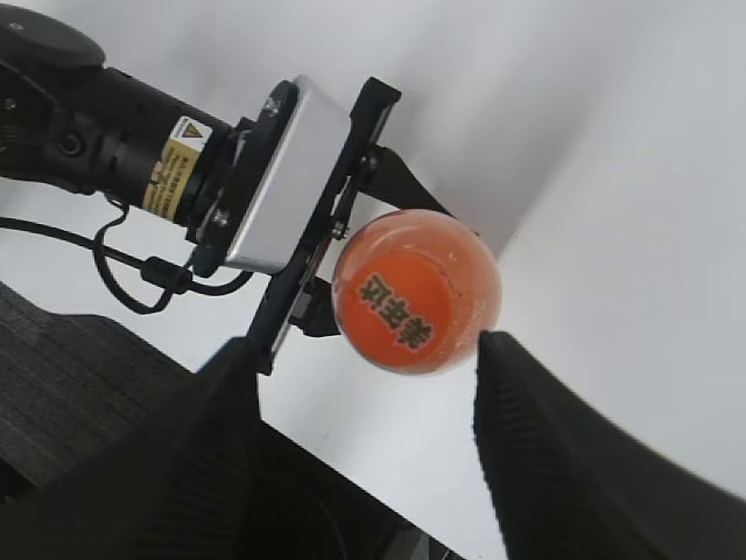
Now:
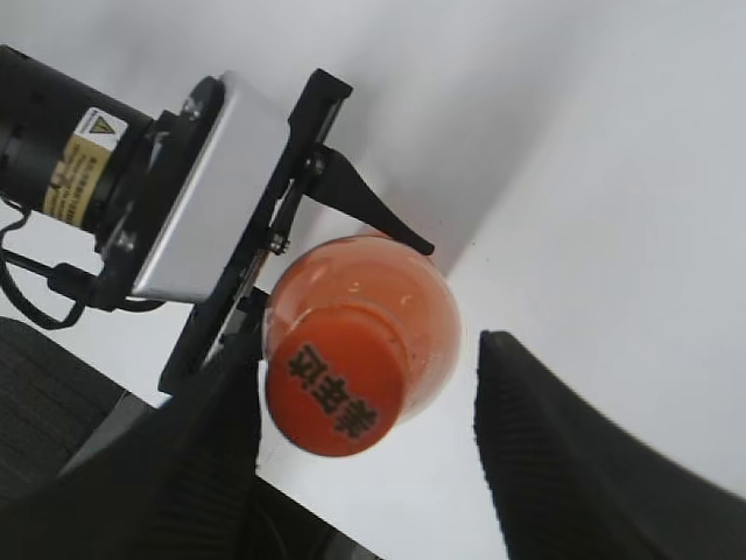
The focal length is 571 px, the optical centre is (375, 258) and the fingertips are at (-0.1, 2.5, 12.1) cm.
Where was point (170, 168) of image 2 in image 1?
[256, 153]
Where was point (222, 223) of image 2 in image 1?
[297, 201]
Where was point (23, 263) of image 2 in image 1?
[120, 256]
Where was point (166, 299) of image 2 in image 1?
[252, 268]
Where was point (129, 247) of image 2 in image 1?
[223, 223]
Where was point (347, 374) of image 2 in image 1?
[407, 297]
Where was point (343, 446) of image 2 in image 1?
[405, 355]
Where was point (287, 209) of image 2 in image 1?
[346, 200]
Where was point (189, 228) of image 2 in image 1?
[272, 205]
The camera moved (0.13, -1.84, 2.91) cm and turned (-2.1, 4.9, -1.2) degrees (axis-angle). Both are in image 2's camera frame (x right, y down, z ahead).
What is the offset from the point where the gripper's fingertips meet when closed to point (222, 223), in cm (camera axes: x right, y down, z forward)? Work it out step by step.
Match in image 1: (297, 201)
Lens distortion: small
With the camera's turn undone = (297, 201) rotated by (2.1, -4.9, 1.2) degrees = (248, 177)
Parallax in y = 177 − 223 = -46 px
Pixels from centre = 177 − 258 = -81 px
Depth = (focal length × move down − pixels from centre × move ahead) / parallax = (571 × (-1.84) − (-81) × 2.91) / (-46) = (-1050.64 − (-235.71)) / (-46) = -814.93 / (-46) = 17.7 cm
Right of the camera = (x − centre x) × depth / focal length = (222 − 375) × 17.7 / 571 = -4.7 cm
Down from the camera = (y − centre y) × depth / focal length = (223 − 258) × 17.7 / 571 = -1.1 cm
From the fingertips = (right, down, depth) − fingertips = (-4.7, -1.1, 17.7) − (-0.1, 2.5, 12.1) = (-4.6, -3.6, 5.6) cm
Between the fingers? no
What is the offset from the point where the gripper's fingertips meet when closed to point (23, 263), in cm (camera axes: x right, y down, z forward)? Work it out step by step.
Match in image 1: (120, 256)
Lens distortion: small
With the camera's turn undone = (120, 256) rotated by (2.1, -4.9, 1.2) degrees = (59, 228)
Parallax in x = 59 − 23 = 36 px
Pixels from centre = 59 − 375 = -316 px
Depth = (focal length × move right − pixels from centre × move ahead) / parallax = (571 × 0.13 − (-316) × 2.91) / 36 = (74.23 − (-919.56)) / 36 = 993.79 / 36 = 27.6 cm
Right of the camera ≈ -16.8 cm
Down from the camera ≈ 0.2 cm
From the fingertips = (right, down, depth) − fingertips = (-16.8, 0.2, 27.6) − (-0.1, 2.5, 12.1) = (-16.7, -2.3, 15.5) cm
Between the fingers? no
